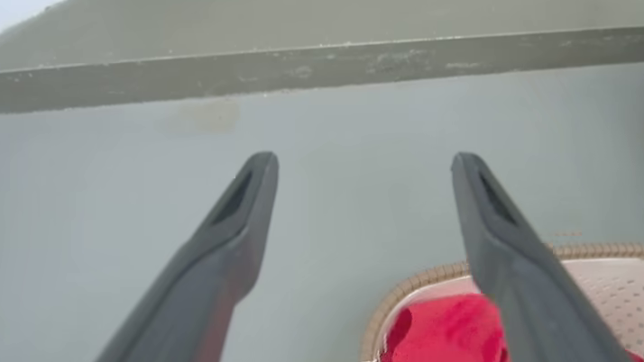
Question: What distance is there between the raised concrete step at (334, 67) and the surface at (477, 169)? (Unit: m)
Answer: 0.501m

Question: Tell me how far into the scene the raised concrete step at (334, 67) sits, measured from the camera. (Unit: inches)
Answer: 22.6in

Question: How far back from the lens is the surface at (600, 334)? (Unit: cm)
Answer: 6.0cm

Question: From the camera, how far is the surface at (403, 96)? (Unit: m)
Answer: 0.591m

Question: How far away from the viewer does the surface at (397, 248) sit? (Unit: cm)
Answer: 48.6cm

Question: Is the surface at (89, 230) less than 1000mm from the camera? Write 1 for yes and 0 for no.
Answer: 1

